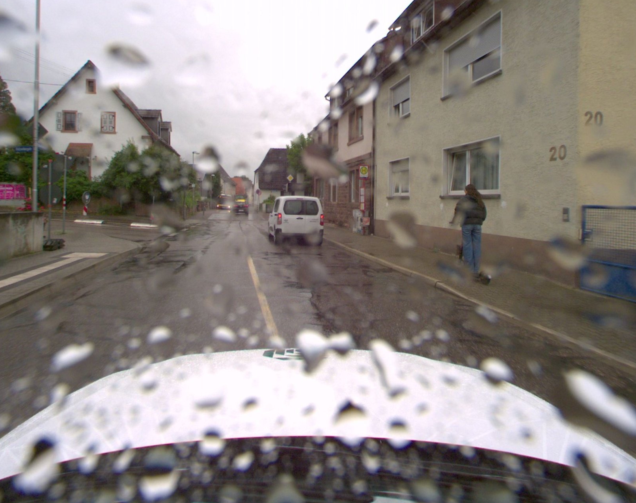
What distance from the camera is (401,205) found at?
14237 millimetres

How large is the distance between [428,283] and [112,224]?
60.5 feet

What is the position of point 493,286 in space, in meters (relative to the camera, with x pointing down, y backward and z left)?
(0.57, -7.39, -3.15)

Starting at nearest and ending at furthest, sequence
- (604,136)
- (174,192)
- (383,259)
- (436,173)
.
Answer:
(604,136) < (383,259) < (436,173) < (174,192)

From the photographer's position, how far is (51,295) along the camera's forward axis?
20.9 ft

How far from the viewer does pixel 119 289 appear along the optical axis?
22.2 ft

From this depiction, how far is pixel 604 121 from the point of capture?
7.20 meters

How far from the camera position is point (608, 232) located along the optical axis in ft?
24.3

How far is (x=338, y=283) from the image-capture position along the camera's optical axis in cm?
745

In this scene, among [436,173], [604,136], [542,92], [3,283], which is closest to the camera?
[3,283]

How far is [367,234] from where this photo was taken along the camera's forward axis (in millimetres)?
17080

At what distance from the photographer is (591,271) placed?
722 cm

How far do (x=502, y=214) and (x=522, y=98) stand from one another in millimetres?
2543

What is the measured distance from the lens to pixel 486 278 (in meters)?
7.34

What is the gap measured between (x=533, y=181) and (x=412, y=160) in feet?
17.9

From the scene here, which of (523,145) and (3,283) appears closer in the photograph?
(3,283)

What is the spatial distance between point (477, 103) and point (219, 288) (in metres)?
7.84

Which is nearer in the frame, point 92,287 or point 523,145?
point 92,287

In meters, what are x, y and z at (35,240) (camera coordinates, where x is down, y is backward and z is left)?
(-0.30, -9.58, 7.48)

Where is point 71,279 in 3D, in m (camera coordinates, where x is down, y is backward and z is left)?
(0.53, -7.17, 4.78)

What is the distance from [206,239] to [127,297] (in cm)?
897

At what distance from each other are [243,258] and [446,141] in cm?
671

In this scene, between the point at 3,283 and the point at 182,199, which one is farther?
the point at 182,199
